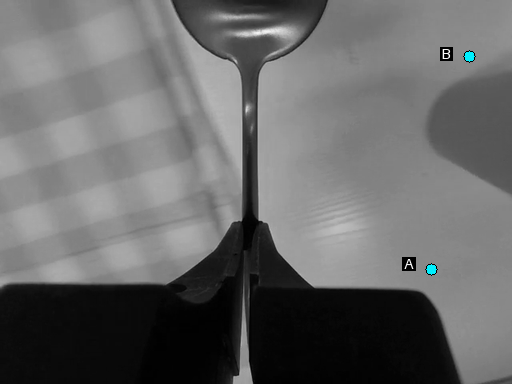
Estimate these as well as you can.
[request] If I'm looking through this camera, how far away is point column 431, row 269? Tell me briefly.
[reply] Looks like 27.2 centimeters.
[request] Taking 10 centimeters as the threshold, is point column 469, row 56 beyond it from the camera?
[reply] yes
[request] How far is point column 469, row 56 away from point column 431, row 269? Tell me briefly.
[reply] Around 17.3 centimeters, point to point.
